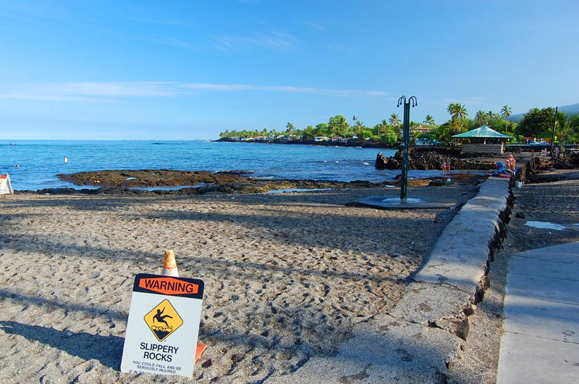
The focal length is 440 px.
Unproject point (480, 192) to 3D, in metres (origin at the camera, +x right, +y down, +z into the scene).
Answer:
(5.85, 0.02, 13.37)

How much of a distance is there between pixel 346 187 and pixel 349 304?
2144cm

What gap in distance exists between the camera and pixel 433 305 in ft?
14.0

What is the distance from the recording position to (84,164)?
54409mm

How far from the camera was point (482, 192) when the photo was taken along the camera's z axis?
44.2 feet

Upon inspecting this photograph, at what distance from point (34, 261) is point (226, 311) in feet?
12.1

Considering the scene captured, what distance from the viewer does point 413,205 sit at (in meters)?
12.0

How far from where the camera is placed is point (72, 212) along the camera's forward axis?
11.6 metres

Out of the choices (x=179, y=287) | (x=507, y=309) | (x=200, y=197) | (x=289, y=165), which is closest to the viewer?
(x=179, y=287)

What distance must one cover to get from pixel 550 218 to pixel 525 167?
18964 millimetres

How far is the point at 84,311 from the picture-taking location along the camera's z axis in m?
4.45

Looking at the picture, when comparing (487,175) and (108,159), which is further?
(108,159)

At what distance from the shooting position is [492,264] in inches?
246

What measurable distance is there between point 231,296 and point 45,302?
1991mm

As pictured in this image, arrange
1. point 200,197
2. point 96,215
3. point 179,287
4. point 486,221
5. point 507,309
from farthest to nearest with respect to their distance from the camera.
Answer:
point 200,197
point 96,215
point 486,221
point 507,309
point 179,287

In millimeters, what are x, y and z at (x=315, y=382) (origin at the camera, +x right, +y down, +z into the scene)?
(179, 1287, 2950)

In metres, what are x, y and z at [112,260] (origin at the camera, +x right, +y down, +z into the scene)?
(-2.59, 1.00, 6.41)

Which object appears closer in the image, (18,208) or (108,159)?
(18,208)

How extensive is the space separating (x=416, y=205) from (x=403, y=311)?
27.0 feet

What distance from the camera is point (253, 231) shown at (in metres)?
8.71

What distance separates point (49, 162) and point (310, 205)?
54.8 meters

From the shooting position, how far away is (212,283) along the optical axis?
5.30 meters

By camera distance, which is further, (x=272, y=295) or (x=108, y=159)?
(x=108, y=159)
